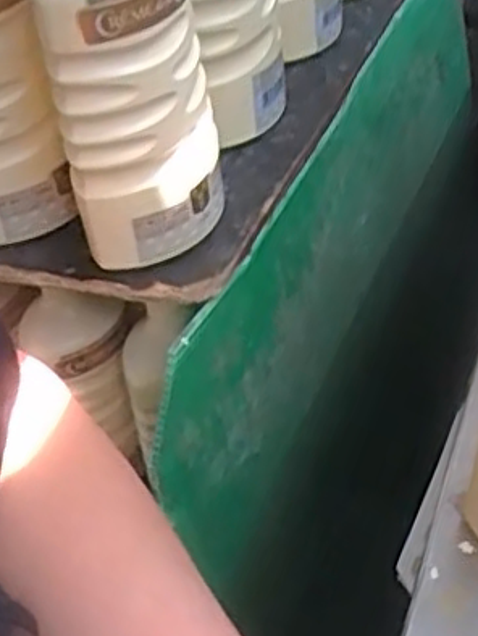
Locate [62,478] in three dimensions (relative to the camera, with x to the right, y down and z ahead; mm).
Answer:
(-65, 60, 338)

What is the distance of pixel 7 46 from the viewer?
0.490 m

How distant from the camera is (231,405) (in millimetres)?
582

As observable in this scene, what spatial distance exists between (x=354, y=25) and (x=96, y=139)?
1.025 ft

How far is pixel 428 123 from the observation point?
0.766 meters

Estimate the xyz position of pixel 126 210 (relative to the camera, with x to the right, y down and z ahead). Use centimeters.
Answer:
(-6.3, -6.0, 51.1)

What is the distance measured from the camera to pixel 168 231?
0.531 metres

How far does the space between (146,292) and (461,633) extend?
0.851 ft

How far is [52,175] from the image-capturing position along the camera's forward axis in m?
0.550

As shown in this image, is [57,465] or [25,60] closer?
[57,465]

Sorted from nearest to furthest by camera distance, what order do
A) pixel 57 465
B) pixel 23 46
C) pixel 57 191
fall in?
1. pixel 57 465
2. pixel 23 46
3. pixel 57 191

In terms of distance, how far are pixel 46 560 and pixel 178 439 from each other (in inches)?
9.20

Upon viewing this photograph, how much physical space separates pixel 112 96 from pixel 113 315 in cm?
22.1

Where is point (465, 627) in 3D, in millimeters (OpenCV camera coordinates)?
(97, 132, 385)

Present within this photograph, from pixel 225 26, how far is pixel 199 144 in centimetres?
9.4

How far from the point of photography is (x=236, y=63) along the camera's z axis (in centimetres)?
57.9

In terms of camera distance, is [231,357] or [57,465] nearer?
[57,465]

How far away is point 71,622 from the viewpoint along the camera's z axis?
0.290 m

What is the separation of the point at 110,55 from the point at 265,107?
0.180m

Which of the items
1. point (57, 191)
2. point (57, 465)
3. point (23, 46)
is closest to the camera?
point (57, 465)

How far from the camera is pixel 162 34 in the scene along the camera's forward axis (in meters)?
0.459

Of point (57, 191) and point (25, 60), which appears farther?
point (57, 191)

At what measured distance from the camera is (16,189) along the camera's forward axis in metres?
0.546
